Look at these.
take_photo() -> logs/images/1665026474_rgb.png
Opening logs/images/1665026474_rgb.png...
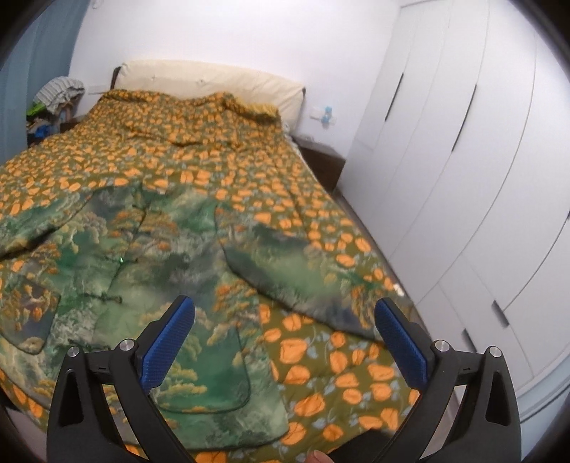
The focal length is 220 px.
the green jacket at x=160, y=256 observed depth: 0.38 m
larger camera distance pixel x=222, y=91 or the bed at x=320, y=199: pixel x=222, y=91
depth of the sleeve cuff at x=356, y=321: 0.38 m
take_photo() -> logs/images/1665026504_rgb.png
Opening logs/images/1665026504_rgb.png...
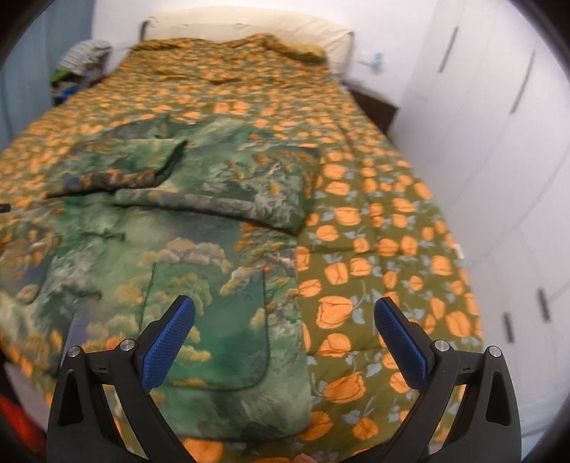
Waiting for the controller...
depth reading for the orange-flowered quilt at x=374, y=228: 0.37 m
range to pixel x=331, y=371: 0.21 m
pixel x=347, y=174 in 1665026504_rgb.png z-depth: 0.44 m
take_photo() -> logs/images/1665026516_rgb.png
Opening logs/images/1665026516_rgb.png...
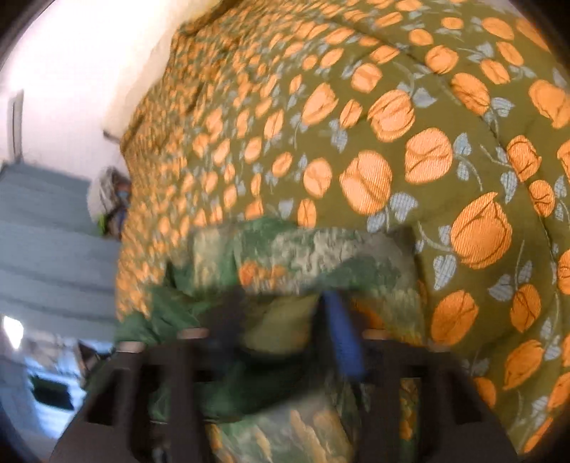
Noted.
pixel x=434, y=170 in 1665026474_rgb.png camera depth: 1.01 m
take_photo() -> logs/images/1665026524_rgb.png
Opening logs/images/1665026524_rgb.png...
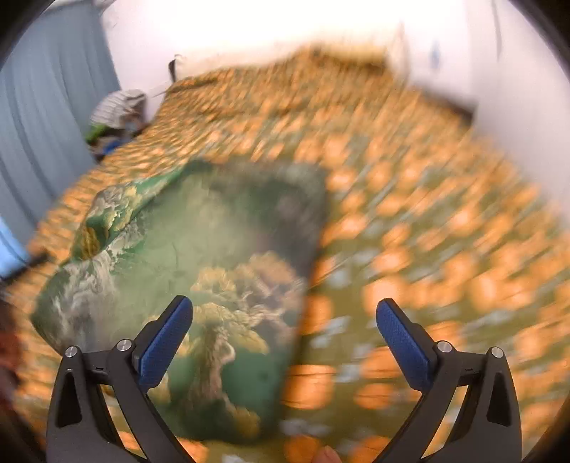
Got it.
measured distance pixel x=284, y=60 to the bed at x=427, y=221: 1.30 m
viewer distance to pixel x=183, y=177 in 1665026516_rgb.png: 0.47 m
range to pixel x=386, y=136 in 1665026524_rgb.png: 0.47 m
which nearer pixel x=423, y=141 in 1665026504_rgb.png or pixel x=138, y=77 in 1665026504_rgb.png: pixel x=138, y=77 in 1665026504_rgb.png
